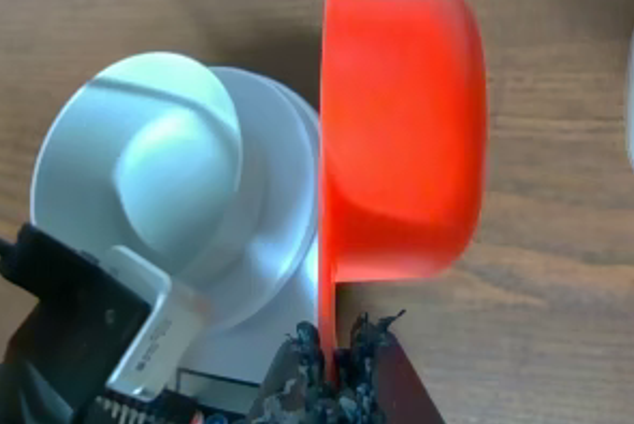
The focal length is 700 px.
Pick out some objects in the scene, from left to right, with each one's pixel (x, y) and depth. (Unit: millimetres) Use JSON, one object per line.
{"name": "white cup", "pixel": [147, 171], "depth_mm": 375}
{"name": "white plate", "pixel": [276, 123], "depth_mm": 353}

